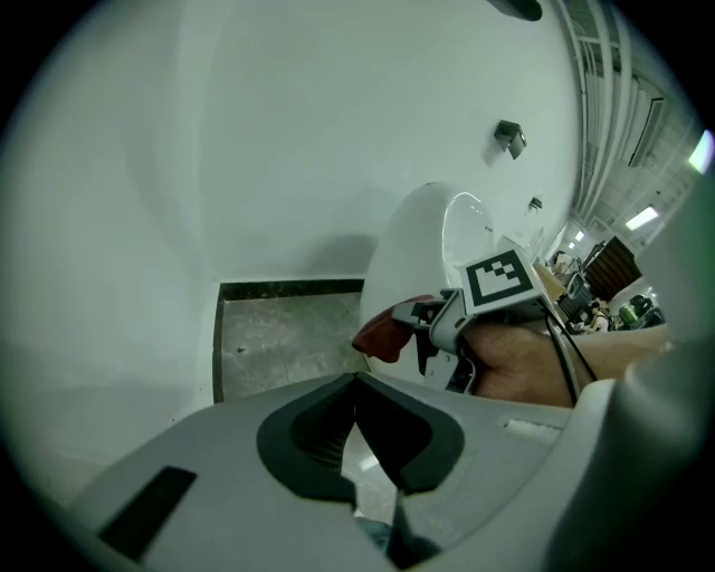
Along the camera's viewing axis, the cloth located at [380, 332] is 10.2 inches out.
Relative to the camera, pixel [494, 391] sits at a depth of 4.3 inches.
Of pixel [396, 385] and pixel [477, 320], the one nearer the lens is pixel [396, 385].
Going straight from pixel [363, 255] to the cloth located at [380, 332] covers 20.2 inches.
